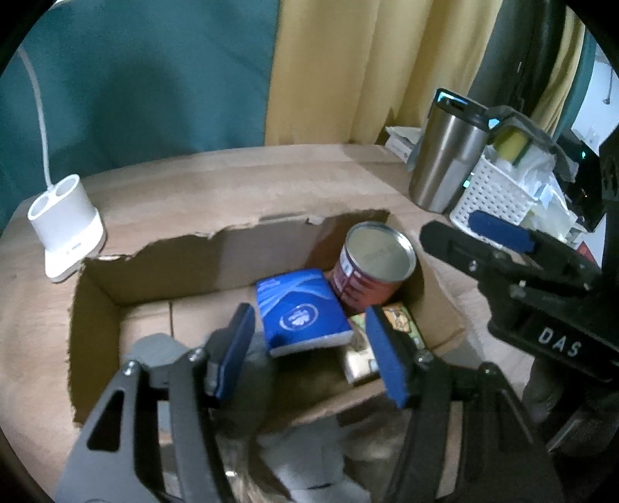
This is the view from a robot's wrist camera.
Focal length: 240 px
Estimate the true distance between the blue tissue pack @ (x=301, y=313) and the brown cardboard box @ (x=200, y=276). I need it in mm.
86mm
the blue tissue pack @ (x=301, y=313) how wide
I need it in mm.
54mm
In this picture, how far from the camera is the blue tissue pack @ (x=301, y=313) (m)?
0.151m
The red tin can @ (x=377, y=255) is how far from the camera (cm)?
16.3cm
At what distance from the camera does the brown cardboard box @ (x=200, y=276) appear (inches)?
6.8in
